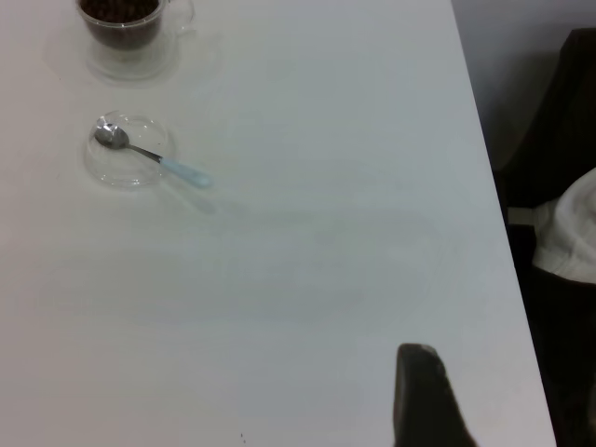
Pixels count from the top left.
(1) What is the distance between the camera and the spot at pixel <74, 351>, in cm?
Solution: about 45.4cm
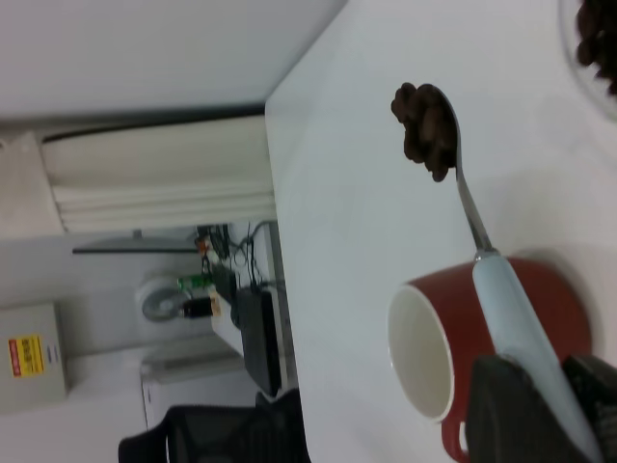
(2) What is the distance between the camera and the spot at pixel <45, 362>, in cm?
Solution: about 243.2cm
